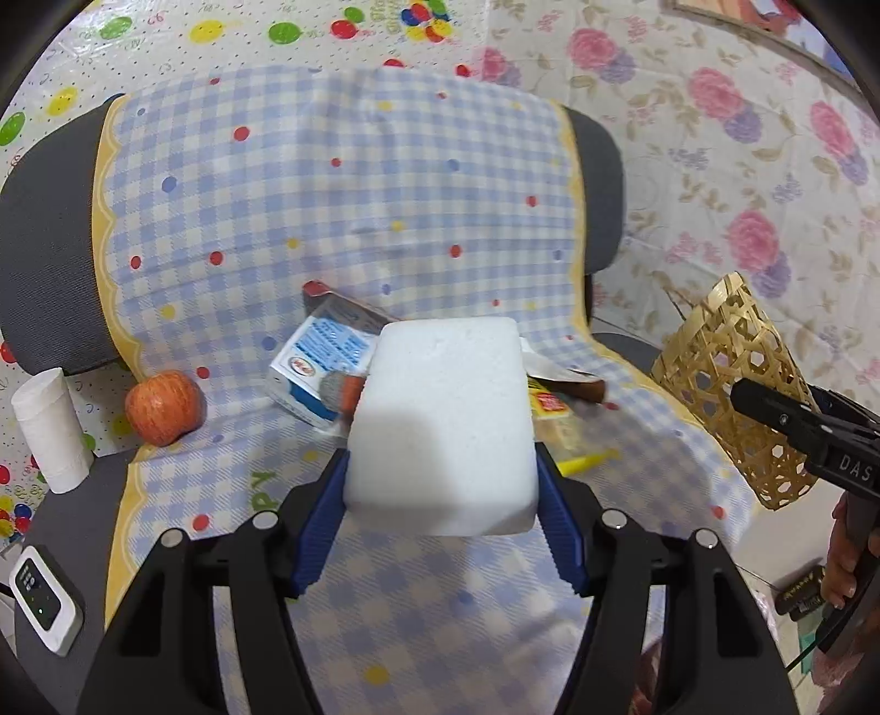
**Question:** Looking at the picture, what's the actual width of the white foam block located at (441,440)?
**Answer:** Around 6.6 cm across.

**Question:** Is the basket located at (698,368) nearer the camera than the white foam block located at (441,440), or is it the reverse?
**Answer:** The white foam block is closer to the camera.

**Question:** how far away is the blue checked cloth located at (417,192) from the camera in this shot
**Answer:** 31.3 cm from the camera.

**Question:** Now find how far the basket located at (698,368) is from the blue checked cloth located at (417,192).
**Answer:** Somewhere around 29.7 cm.

